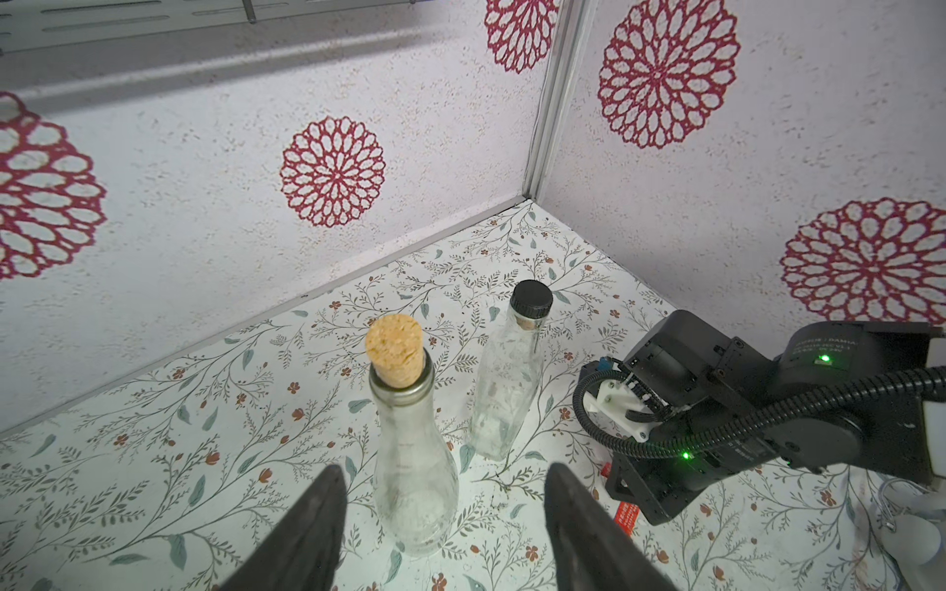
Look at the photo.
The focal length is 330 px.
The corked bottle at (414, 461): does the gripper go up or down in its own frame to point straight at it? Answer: Down.
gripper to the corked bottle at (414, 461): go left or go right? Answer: left
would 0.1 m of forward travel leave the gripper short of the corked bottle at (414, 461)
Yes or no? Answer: No.
